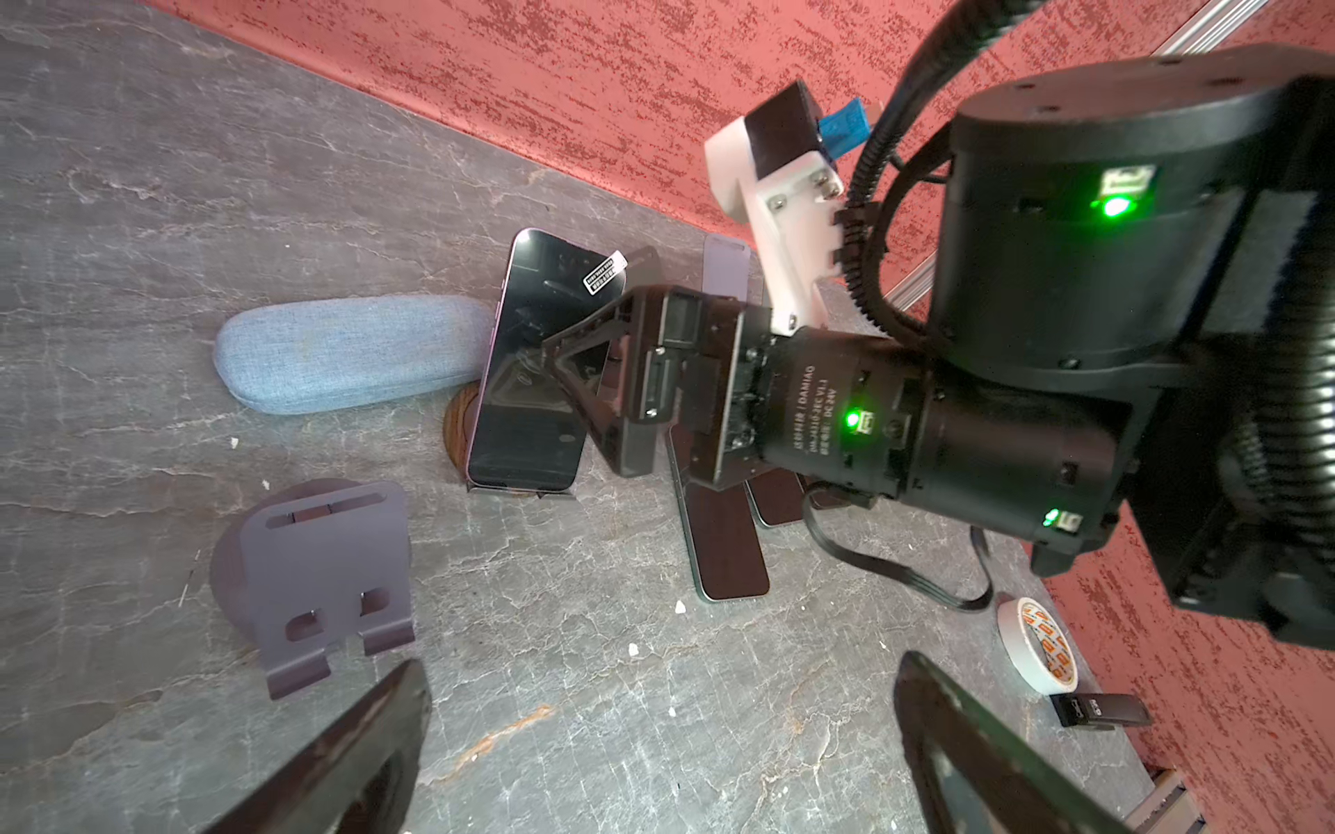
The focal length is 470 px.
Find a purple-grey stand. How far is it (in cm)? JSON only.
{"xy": [308, 568], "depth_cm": 20.1}
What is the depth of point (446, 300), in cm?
33.5
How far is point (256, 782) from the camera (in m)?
0.20
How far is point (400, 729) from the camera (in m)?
0.09
